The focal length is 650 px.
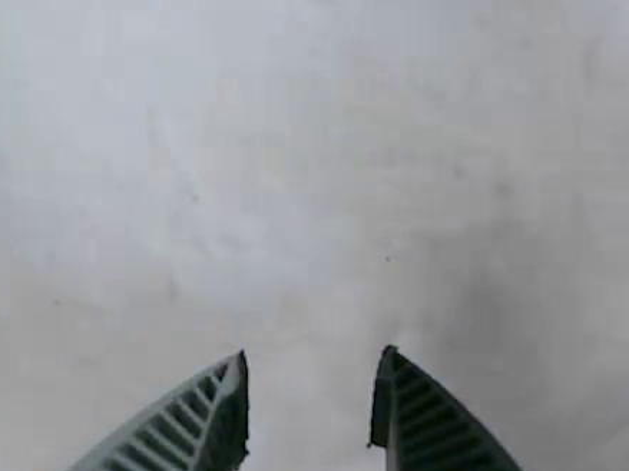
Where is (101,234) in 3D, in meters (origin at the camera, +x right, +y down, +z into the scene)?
(-0.047, 0.000, 0.142)

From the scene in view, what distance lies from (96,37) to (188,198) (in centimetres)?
3.9

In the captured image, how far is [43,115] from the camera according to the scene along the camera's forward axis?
139 mm

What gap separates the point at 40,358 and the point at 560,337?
0.115 m

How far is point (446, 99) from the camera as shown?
14.5 centimetres

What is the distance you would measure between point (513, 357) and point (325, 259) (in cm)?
4.7

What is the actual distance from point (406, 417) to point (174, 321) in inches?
2.27

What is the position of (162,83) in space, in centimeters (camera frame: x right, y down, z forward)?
(-3.3, -3.3, 14.1)

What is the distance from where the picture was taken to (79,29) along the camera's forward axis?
13.9cm

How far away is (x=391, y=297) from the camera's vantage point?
14.5 centimetres

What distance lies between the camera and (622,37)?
14.7cm

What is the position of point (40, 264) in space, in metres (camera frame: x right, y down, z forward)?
(-0.061, 0.006, 0.141)

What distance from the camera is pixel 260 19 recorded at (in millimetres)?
141

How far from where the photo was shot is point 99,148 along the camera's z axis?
0.141 metres

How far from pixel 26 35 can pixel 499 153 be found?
0.345ft

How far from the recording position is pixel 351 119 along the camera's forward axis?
14.4 centimetres

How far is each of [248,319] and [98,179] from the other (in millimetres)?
45

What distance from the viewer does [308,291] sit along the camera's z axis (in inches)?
5.68
